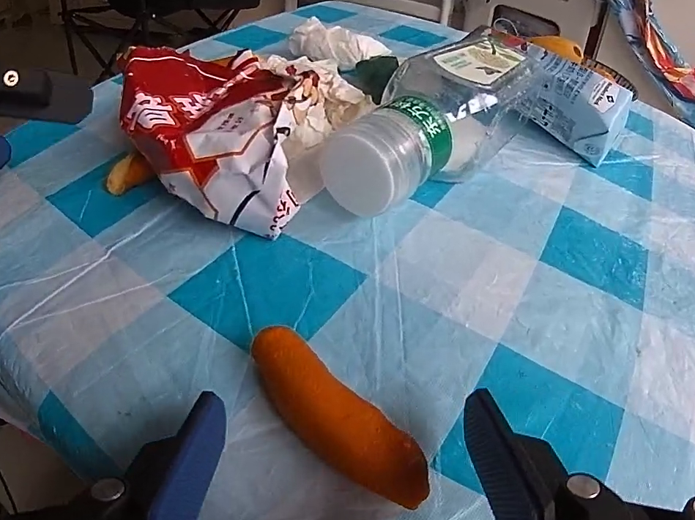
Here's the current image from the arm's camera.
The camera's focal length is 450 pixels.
The stubby orange carrot seen at (343, 429) lies at roughly 11.6 centimetres from the camera.
A gripper closing on the stubby orange carrot seen at (343, 429) needs an opening of about 2.0 centimetres.
